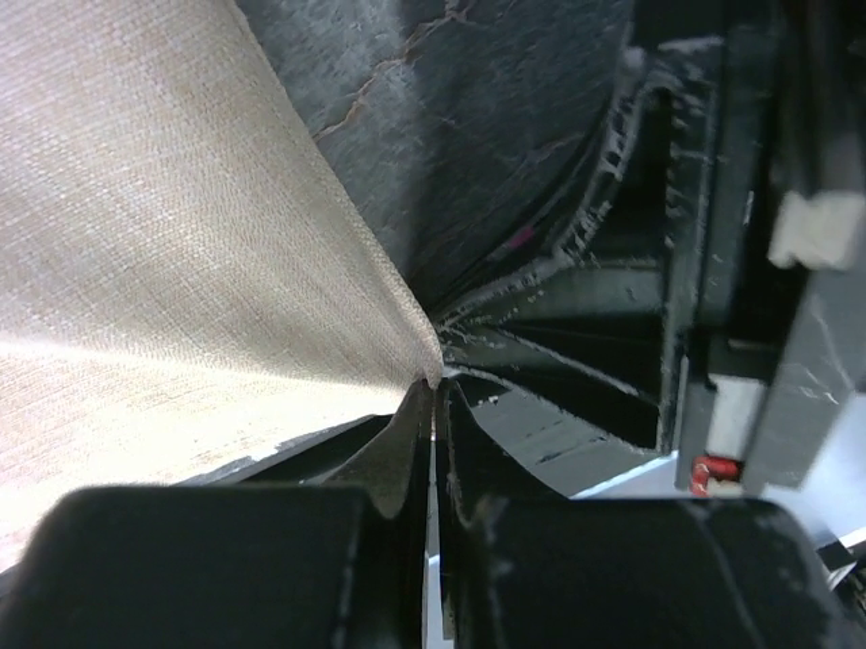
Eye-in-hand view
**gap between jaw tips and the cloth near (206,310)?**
Looks like 6.7 centimetres.

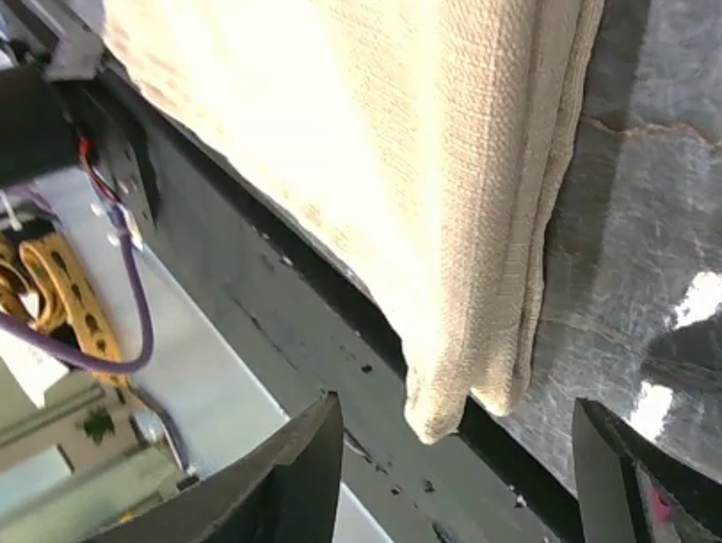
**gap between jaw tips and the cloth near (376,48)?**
Looks like 8.5 centimetres.

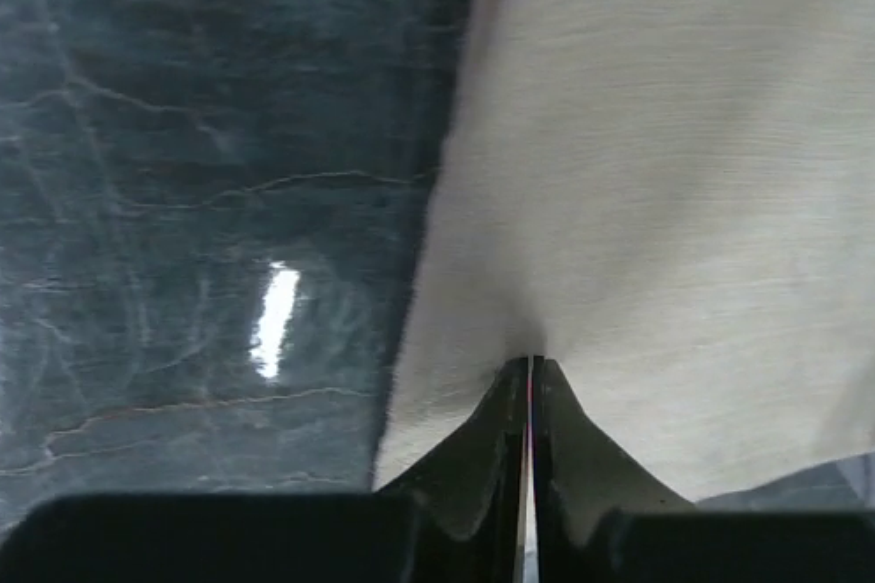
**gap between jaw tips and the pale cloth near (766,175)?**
Looks like 6.5 centimetres.

